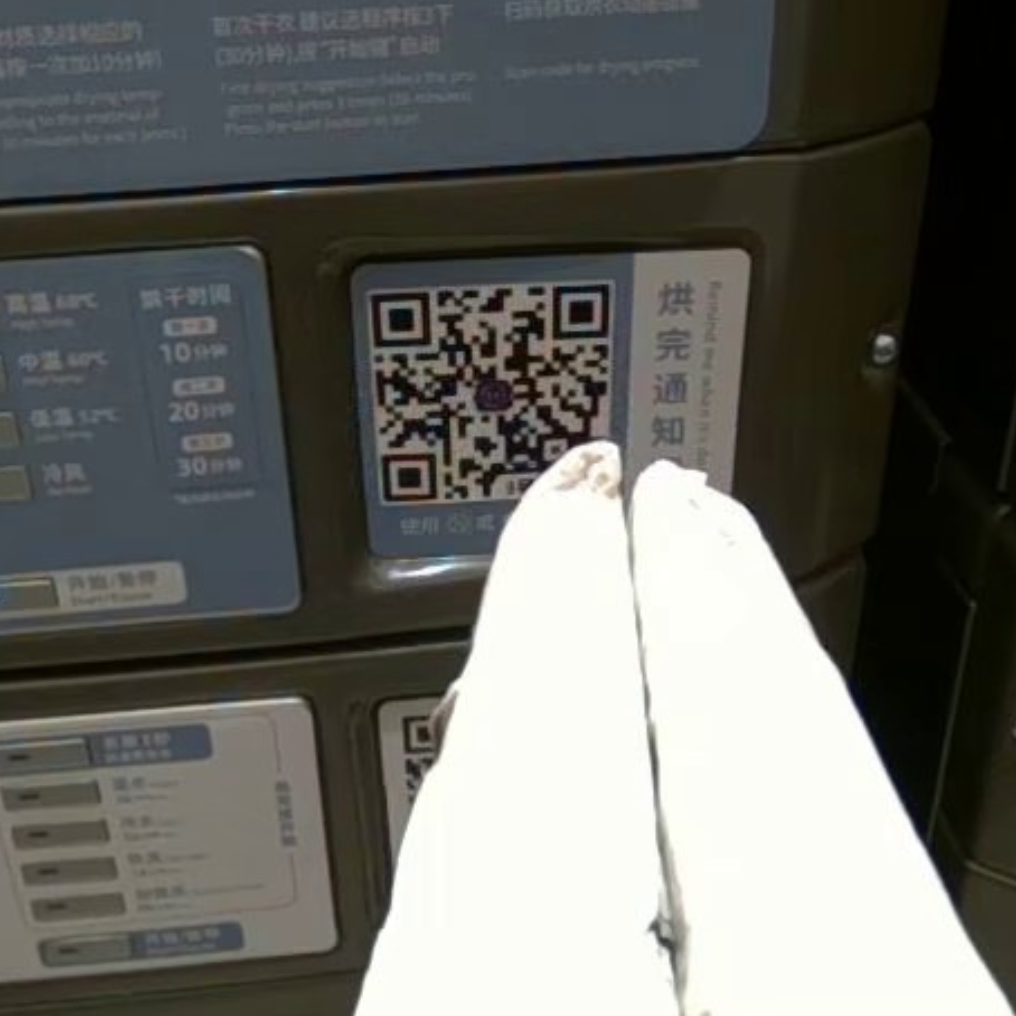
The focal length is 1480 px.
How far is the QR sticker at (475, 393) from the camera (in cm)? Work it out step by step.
True span: about 6.2 cm
Edges: (373, 398), (613, 387)
Span in the image = sqrt((613 - 373)^2 + (398 - 387)^2) = 240 px
Depth = focal length * true span / span in the image = 1480 * 6.2 / 240 = 38.2 cm
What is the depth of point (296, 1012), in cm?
50.4
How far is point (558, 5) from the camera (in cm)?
32.9
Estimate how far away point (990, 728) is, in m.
0.495
